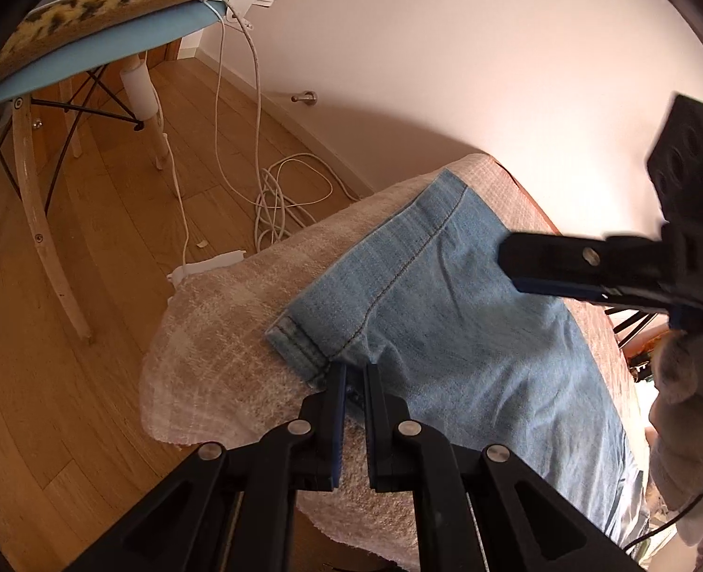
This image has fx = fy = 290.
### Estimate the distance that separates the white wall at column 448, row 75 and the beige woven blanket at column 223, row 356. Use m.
0.685m or so.

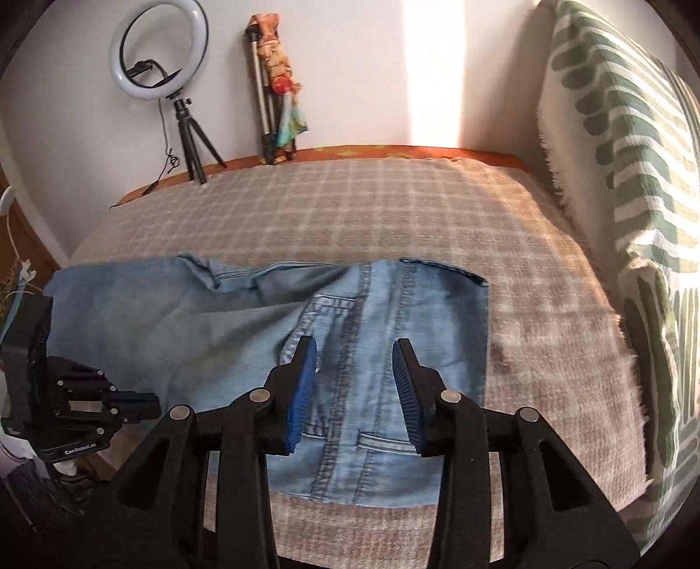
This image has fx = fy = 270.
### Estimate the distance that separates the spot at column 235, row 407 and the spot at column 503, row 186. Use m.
0.463m or so.

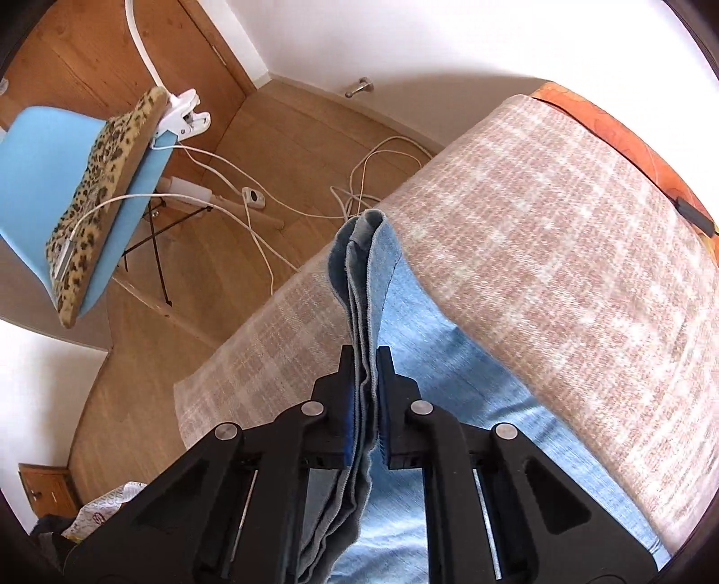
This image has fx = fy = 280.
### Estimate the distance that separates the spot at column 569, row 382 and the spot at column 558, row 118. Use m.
0.275m or so.

